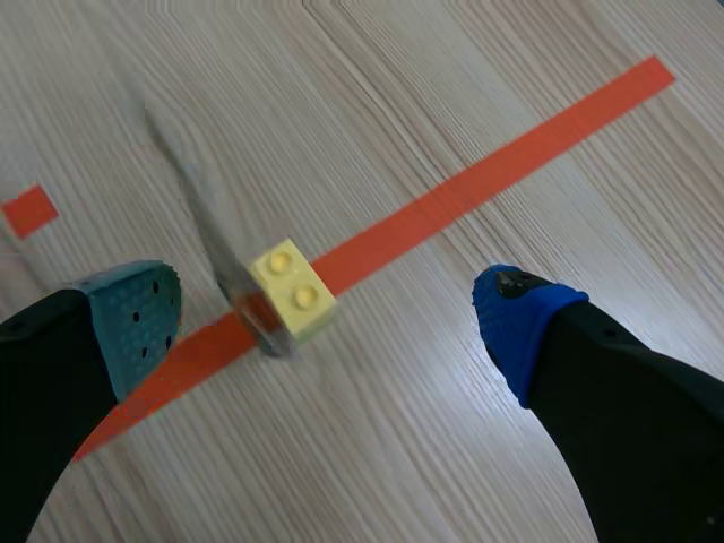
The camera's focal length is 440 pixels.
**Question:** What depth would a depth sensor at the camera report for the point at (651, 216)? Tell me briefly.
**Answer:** The depth is 23.2 cm.

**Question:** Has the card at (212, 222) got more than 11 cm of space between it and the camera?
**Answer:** yes

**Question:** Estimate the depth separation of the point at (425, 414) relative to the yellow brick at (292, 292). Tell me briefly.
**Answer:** It's 3.0 cm farther away.

